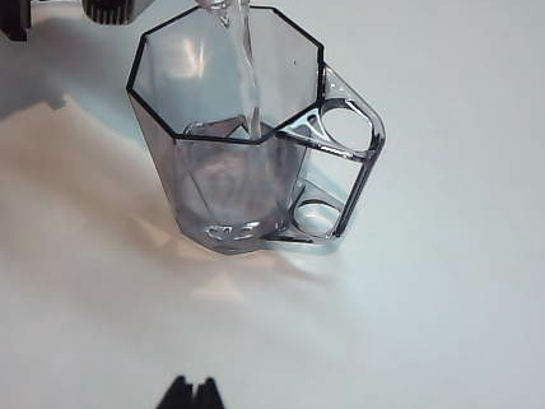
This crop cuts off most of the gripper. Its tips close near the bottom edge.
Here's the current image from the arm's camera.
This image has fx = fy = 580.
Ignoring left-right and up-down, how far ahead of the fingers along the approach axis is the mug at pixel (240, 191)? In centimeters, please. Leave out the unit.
14.5
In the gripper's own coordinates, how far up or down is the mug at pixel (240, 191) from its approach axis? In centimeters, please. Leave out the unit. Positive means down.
5.2
